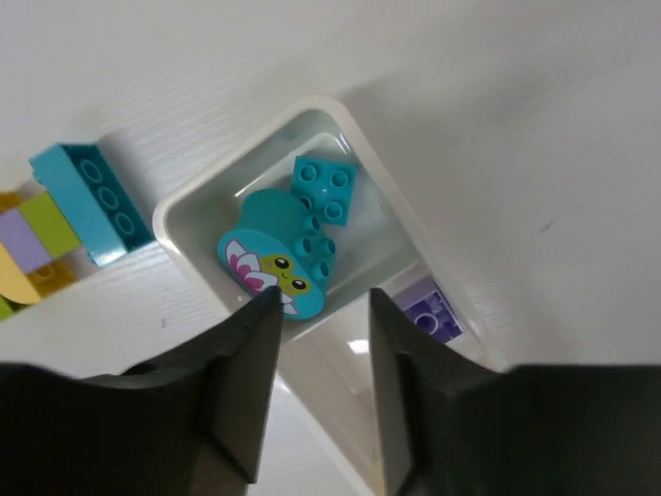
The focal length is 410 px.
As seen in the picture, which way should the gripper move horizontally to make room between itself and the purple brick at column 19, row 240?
right
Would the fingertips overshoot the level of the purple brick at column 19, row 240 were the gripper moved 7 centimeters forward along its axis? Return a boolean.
true
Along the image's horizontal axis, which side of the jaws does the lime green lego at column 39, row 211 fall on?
left
